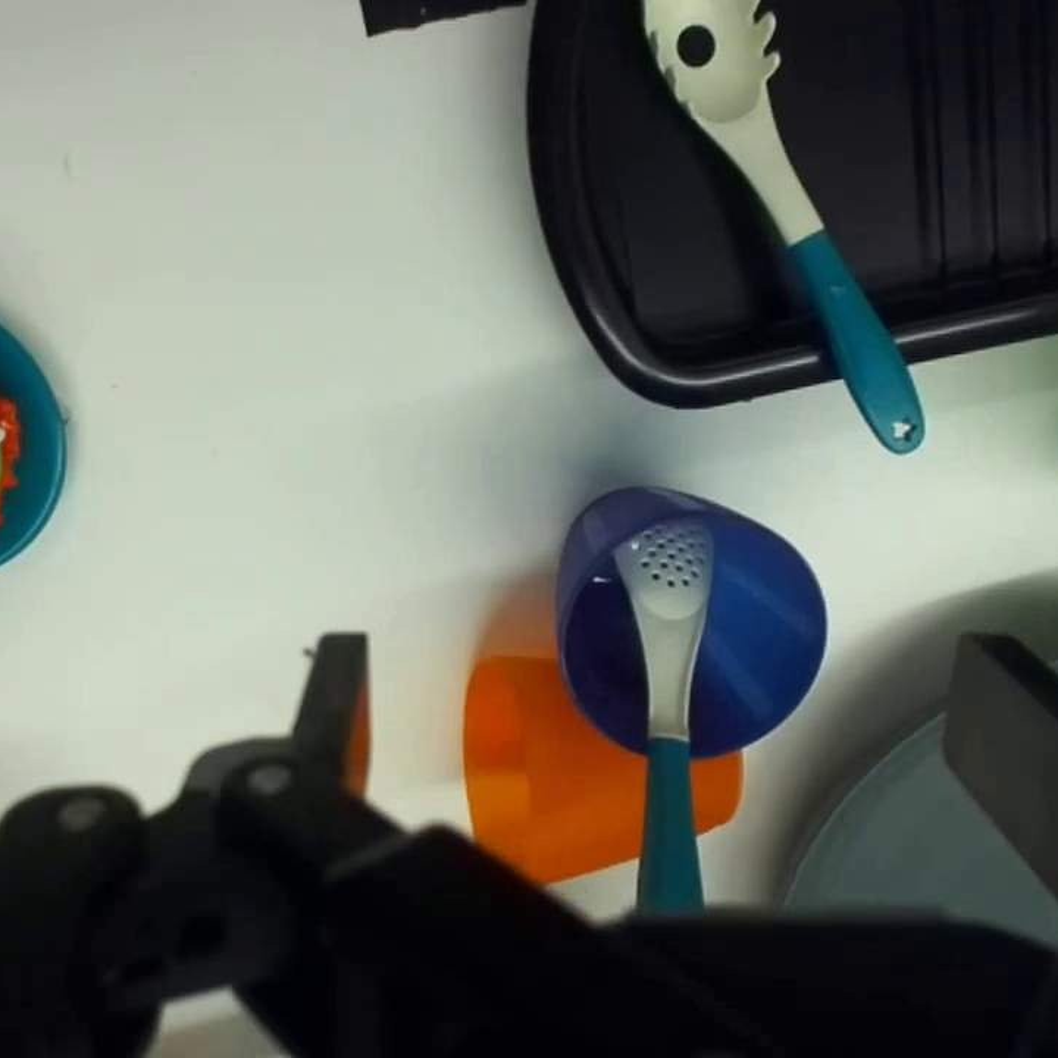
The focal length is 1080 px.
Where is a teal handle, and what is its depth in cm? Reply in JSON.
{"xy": [864, 350], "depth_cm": 32.2}
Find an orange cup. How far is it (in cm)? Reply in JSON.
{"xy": [557, 783], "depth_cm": 33.3}
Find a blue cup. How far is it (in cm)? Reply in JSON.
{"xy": [767, 619], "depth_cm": 34.0}
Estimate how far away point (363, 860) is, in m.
0.095
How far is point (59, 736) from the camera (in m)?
0.395
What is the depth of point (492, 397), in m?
0.365
